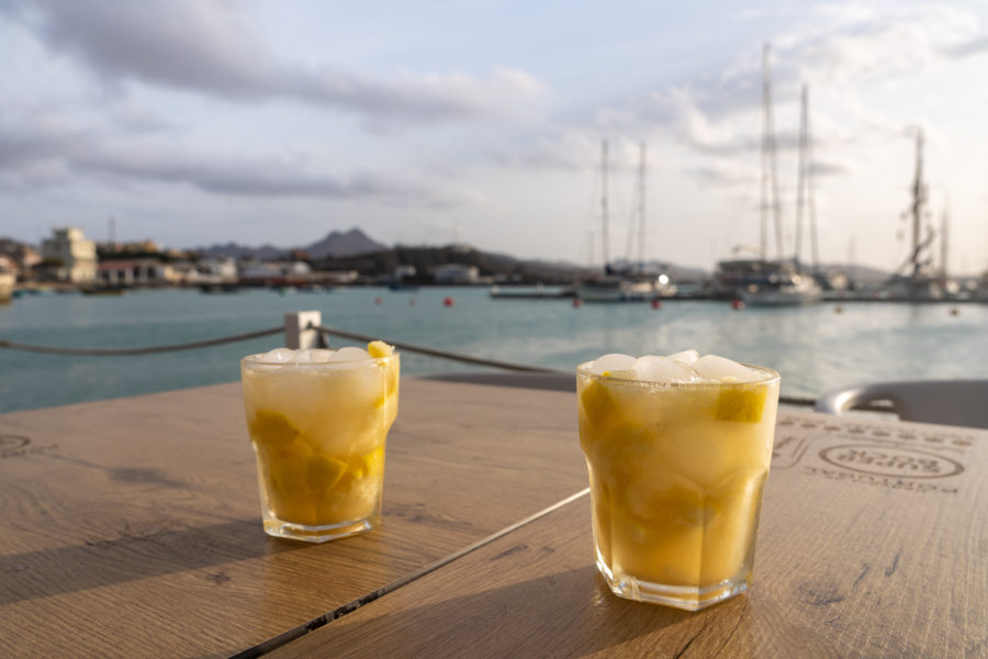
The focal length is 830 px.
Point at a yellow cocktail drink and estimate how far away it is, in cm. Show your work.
Location: (676, 471)
Edge pixels: (674, 355), (681, 607)
Apparent size = sqrt((681 - 674)^2 + (607 - 355)^2) = 252 px
Real size ≈ 10.6 cm
Distance = focal length * real size / apparent size = 830 * 10.6 / 252 = 34.9 cm
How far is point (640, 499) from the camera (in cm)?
34.9
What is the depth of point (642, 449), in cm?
34.5
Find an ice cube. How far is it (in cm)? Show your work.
Location: (723, 370)
Edge pixels: (696, 364), (758, 377)
Apparent size = sqrt((758 - 696)^2 + (377 - 364)^2) = 63 px
Real size ≈ 2.6 cm
Distance = focal length * real size / apparent size = 830 * 2.6 / 63 = 34.3 cm
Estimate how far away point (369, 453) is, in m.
0.402
